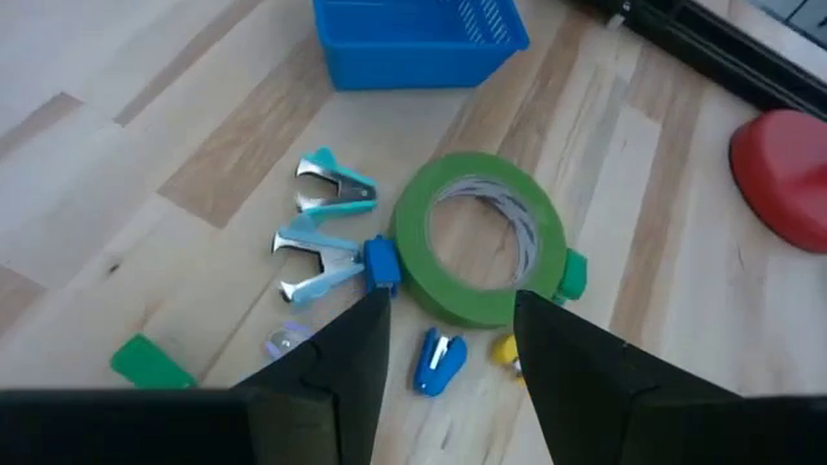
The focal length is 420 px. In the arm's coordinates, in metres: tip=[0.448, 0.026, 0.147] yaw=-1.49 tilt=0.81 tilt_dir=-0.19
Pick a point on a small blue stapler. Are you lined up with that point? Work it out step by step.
Small blue stapler: pixel (443, 354)
Going straight down, the gripper lands at: (360, 369)
Gap right in the image ~ 0.048 m
Gap up in the image ~ 0.009 m
Image right, in the arm's axes = (cos(yaw), sin(yaw)) = (cos(-1.49), sin(-1.49)) = (0.081, -0.997)
Image up, in the arm's axes = (-sin(yaw), cos(yaw)) = (0.997, 0.081)
Move = gap right * image right + gap up * image up = 0.048 * (0.081, -0.997) + 0.009 * (0.997, 0.081) = (0.013, -0.047) m
New position = tip + move = (0.448, 0.026) + (0.013, -0.047) = (0.461, -0.021) m
Distance to move = sqrt(0.013**2 + (-0.047)**2) = 0.049 m
Lined up (within 0.02 m)? 0.049 >= 0.02, so no
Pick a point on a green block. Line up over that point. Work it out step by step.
Green block: pixel (142, 362)
Going straight down, the gripper lands at: (360, 369)
Gap right in the image ~ -0.111 m
Gap up in the image ~ -0.002 m
Image right, in the arm's axes = (cos(yaw), sin(yaw)) = (cos(-1.49), sin(-1.49)) = (0.081, -0.997)
Image up, in the arm's axes = (-sin(yaw), cos(yaw)) = (0.997, 0.081)
Move = gap right * image right + gap up * image up = -0.111 * (0.081, -0.997) + (-0.002) * (0.997, 0.081) = (-0.011, 0.111) m
New position = tip + move = (0.448, 0.026) + (-0.011, 0.111) = (0.437, 0.137) m
Distance to move = sqrt((-0.011)**2 + 0.111**2) = 0.112 m
Lined up before the move (within 0.02 m)? 0.112 >= 0.02, so no
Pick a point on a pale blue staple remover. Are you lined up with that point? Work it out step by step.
Pale blue staple remover: pixel (354, 200)
Going straight down, the gripper lands at: (360, 369)
Gap right in the image ~ -0.012 m
Gap up in the image ~ 0.104 m
Image right, in the arm's axes = (cos(yaw), sin(yaw)) = (cos(-1.49), sin(-1.49)) = (0.081, -0.997)
Image up, in the arm's axes = (-sin(yaw), cos(yaw)) = (0.997, 0.081)
Move = gap right * image right + gap up * image up = -0.012 * (0.081, -0.997) + 0.104 * (0.997, 0.081) = (0.103, 0.020) m
New position = tip + move = (0.448, 0.026) + (0.103, 0.020) = (0.551, 0.046) m
Distance to move = sqrt(0.103**2 + 0.020**2) = 0.105 m
Lined up (within 0.02 m)? 0.105 >= 0.02, so no
